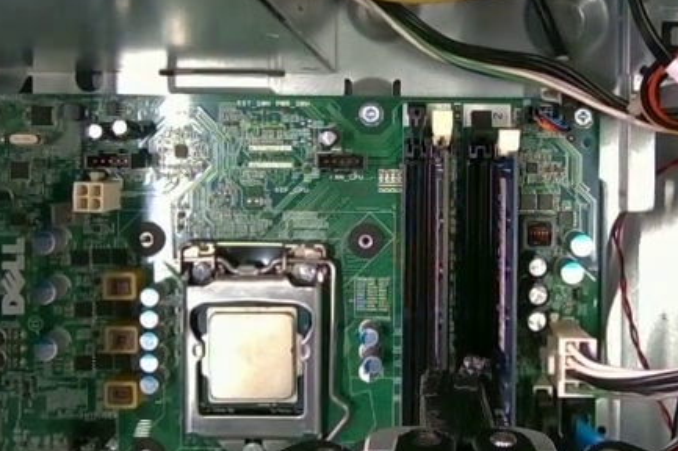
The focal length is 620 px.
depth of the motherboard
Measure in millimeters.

Roughly 212 mm

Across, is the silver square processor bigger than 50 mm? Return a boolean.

False

